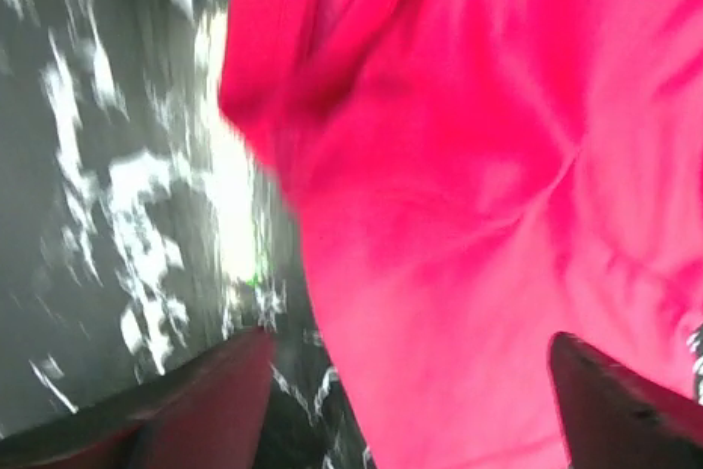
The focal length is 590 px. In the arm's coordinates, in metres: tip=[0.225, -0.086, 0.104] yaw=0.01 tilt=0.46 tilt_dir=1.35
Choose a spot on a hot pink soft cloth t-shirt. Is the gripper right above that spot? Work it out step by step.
Hot pink soft cloth t-shirt: at (598, 118)
Going straight down, the gripper lands at: (385, 217)
Gap right in the picture ≈ 0.080 m
Gap up in the picture ≈ 0.040 m
Picture right, in the arm's axes = (cos(yaw), sin(yaw)) = (cos(0.01), sin(0.01)) = (1.000, 0.010)
Picture up, in the arm's axes = (-sin(yaw), cos(yaw)) = (-0.010, 1.000)
Move = gap right · picture right + gap up · picture up = 0.080 · (1.000, 0.010) + 0.040 · (-0.010, 1.000) = (0.080, 0.041) m
New position = tip + move = (0.225, -0.086) + (0.080, 0.041) = (0.305, -0.045) m
Length of the move = √(0.080² + 0.041²) = 0.090 m
Lined up (within 0.02 m)? 0.090 ≥ 0.02, so no
